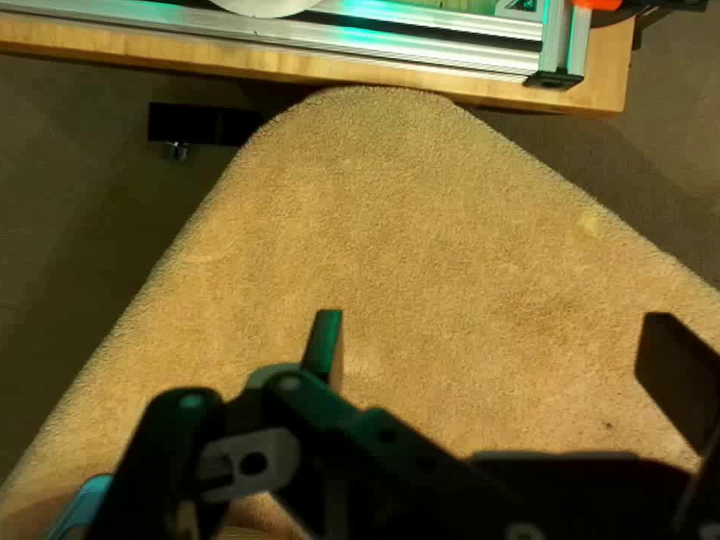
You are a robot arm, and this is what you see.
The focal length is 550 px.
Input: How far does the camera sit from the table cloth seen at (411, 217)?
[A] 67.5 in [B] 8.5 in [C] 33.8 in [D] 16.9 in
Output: [D]
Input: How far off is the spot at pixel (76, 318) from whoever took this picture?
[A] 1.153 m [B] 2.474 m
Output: [A]
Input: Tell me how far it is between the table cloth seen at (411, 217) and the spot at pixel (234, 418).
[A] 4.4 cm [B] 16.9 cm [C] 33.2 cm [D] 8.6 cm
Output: [C]
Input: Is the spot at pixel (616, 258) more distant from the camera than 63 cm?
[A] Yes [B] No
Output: [B]
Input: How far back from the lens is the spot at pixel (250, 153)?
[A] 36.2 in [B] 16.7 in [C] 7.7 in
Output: [B]
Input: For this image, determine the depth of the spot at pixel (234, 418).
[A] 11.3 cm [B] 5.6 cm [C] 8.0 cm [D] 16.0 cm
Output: [A]
